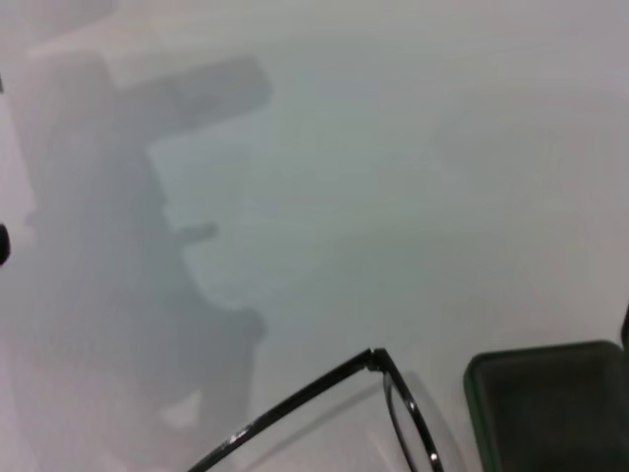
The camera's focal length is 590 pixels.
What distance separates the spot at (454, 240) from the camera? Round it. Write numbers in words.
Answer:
twenty-eight centimetres
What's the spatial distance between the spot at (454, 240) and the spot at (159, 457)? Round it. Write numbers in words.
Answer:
sixteen centimetres
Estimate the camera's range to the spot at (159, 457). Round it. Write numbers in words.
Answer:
twenty-three centimetres
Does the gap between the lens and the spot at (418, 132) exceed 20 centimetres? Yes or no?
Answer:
yes
